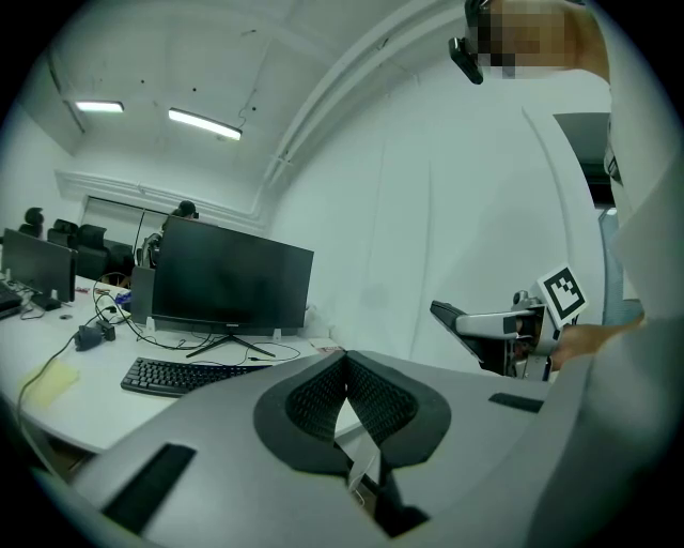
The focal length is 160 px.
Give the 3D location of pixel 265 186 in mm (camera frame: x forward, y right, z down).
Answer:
(2860, -1594, -1772)

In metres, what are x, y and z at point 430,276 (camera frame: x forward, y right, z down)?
(0.562, 0.321, 0.010)

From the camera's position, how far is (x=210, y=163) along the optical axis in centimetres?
210.4

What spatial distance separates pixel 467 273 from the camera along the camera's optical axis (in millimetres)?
459

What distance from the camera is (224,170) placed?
230.7 centimetres

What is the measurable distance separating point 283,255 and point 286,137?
6.834 ft

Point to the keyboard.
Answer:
(176,377)

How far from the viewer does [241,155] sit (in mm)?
2357

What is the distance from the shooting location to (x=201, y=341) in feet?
1.63

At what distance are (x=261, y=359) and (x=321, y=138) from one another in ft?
9.42

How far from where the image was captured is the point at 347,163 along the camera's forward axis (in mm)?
1226

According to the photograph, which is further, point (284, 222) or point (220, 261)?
point (284, 222)

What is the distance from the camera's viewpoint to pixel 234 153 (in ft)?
7.60

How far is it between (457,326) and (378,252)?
63.9cm

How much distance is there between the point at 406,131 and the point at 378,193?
46.0 centimetres

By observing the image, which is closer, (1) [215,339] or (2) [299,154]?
(1) [215,339]

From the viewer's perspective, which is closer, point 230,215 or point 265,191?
point 230,215

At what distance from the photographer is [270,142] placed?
214.9cm
